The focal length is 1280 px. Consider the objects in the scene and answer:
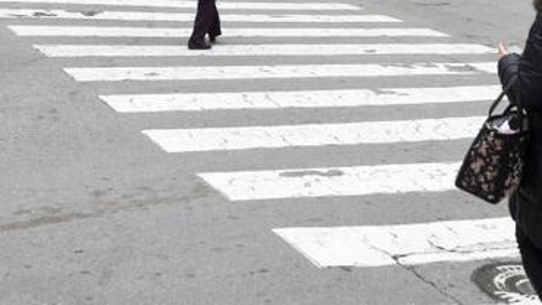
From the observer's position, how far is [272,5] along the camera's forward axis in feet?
58.2

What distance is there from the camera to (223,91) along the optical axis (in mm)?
11451

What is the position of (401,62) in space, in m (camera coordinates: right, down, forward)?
(1.38, -0.95, 13.40)

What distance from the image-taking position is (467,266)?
696cm

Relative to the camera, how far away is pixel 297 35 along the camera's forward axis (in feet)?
48.8

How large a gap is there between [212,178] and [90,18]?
7296 millimetres

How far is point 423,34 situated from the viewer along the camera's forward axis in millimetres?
15460

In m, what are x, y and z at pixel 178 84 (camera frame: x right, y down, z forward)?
(-0.84, -0.62, 11.70)

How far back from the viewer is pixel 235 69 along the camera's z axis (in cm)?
1256

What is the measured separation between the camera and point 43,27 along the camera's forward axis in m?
14.6

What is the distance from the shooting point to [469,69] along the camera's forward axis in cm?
1309

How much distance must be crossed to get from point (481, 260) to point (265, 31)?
27.6ft

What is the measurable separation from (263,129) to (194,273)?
11.4 ft

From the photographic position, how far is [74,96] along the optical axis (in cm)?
1095

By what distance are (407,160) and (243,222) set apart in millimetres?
2041

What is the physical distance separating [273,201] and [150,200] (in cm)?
77

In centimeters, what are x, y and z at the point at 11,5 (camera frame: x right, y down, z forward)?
(-327, -186, 1617)
